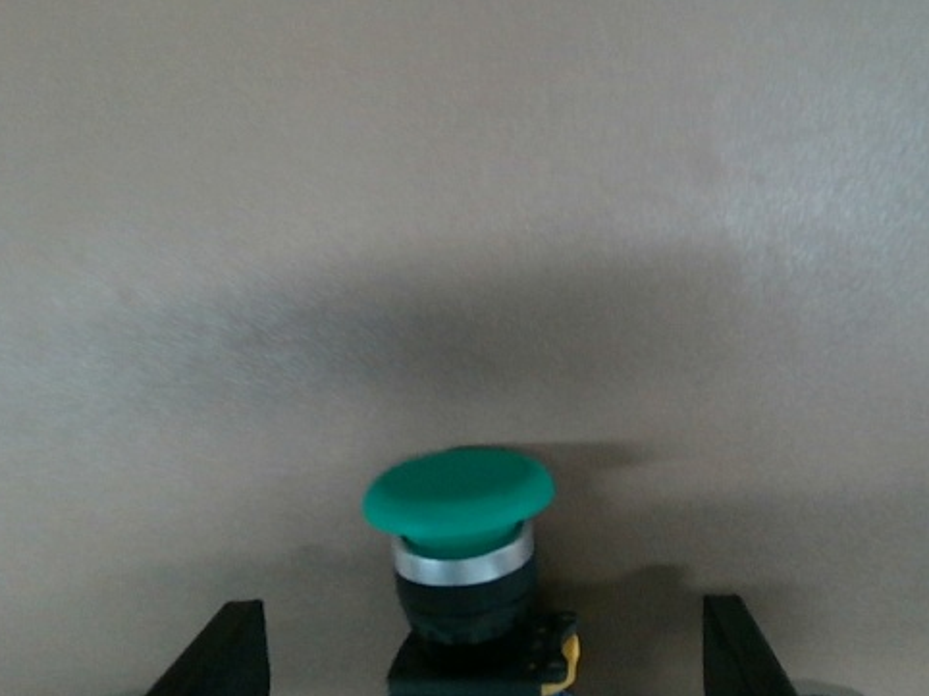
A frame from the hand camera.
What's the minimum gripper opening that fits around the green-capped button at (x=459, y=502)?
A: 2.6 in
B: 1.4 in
B

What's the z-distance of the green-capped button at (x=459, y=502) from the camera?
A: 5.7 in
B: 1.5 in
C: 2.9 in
A

